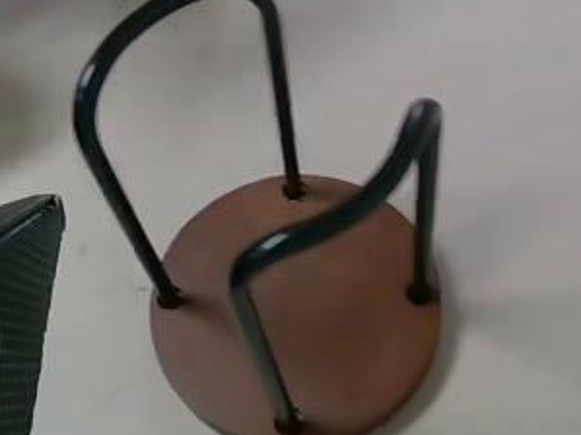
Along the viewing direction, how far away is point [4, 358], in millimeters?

It's roughly 80 mm from the lens.

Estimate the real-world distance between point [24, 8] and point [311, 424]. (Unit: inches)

About 10.1 in.

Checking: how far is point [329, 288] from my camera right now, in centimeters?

27.4 cm.

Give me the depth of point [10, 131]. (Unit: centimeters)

Roughly 33.7 cm from the viewpoint.

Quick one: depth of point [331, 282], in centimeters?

27.5 cm or so.

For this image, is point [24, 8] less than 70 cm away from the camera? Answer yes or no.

yes

